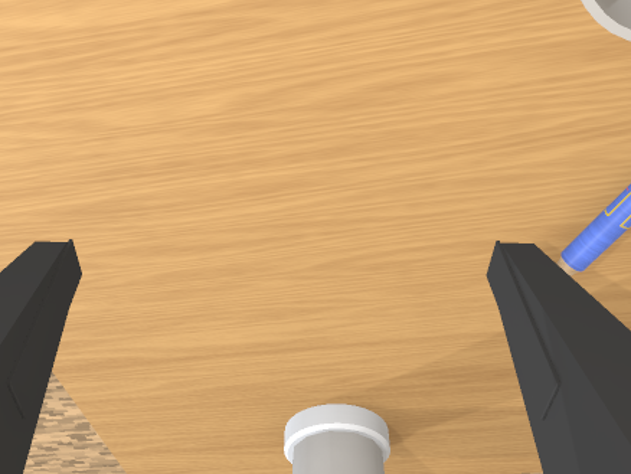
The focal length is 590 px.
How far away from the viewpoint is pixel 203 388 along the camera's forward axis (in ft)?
1.598

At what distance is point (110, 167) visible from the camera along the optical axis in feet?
1.101

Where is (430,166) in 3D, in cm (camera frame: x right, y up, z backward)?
(6.4, 4.1, -33.6)

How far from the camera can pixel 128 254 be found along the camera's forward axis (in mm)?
383

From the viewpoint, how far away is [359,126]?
31.8 cm

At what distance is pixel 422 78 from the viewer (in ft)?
0.980

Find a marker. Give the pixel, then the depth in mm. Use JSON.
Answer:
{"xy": [614, 221], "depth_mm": 346}

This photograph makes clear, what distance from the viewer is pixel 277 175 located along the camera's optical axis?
1.115 ft

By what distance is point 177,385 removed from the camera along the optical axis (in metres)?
0.485

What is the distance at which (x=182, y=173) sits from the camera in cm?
33.9
